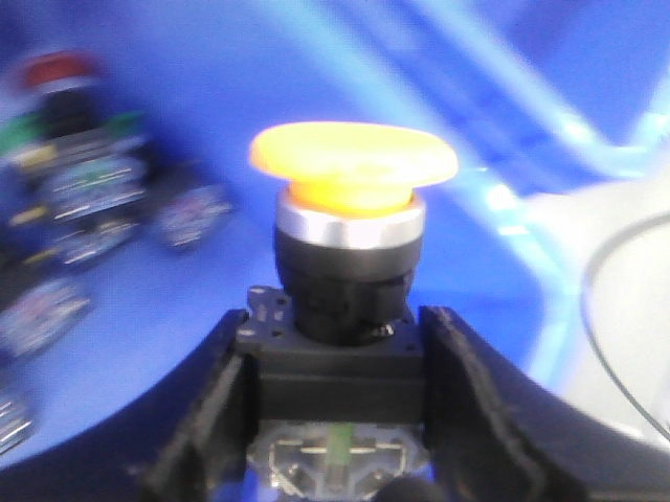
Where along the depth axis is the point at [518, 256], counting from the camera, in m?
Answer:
0.183 metres.
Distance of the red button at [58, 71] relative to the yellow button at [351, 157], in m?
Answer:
0.203 metres.
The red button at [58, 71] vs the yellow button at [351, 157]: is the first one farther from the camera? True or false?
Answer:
True.
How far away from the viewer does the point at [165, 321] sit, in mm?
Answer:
280 millimetres.
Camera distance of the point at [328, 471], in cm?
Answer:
10.0 centimetres.
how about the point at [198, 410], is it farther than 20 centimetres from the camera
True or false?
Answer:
False.
